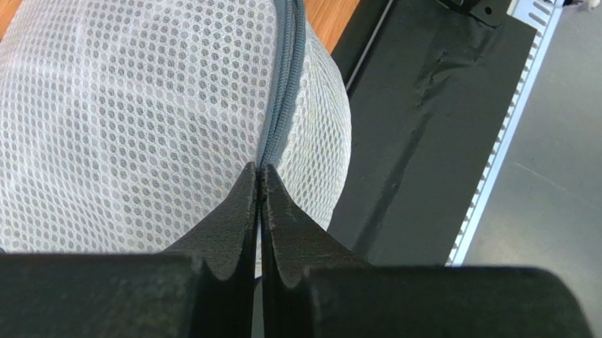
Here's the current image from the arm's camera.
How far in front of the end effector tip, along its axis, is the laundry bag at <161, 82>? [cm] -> 3.1cm.
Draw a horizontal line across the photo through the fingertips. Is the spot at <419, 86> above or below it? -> Above.
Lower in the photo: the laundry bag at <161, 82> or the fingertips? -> The fingertips.
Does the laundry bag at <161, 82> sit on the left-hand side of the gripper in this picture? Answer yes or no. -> Yes.
